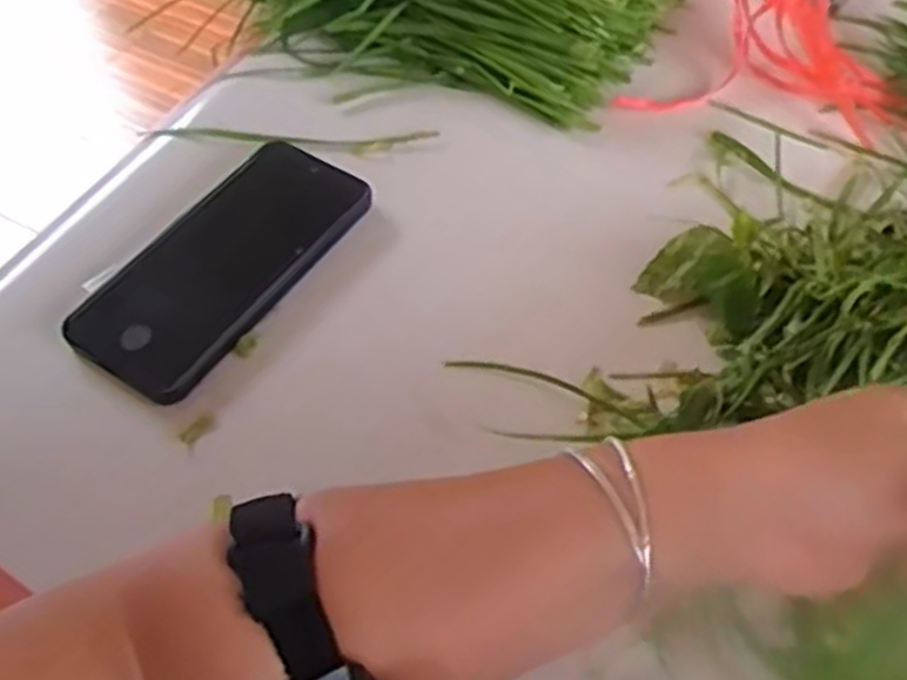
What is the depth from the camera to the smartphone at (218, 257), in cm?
48.3
